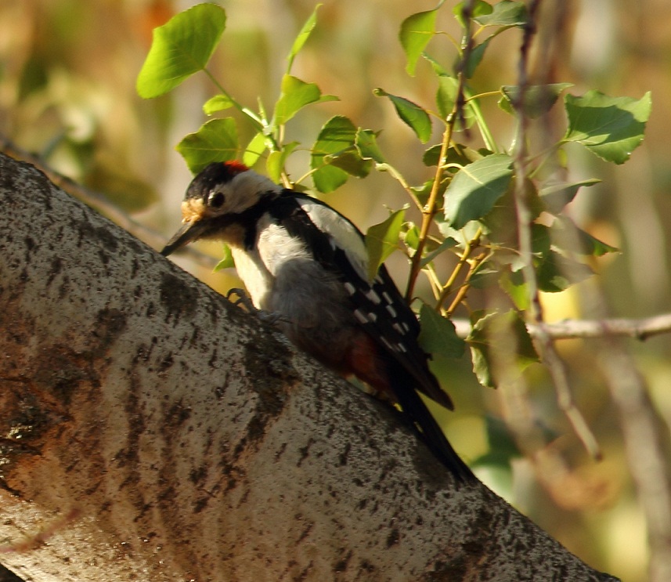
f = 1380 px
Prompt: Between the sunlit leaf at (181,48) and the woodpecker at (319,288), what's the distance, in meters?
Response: 0.187

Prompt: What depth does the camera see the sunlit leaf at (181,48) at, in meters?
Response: 0.682

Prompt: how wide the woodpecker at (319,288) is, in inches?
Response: 2.8

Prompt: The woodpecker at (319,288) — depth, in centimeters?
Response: 81.1

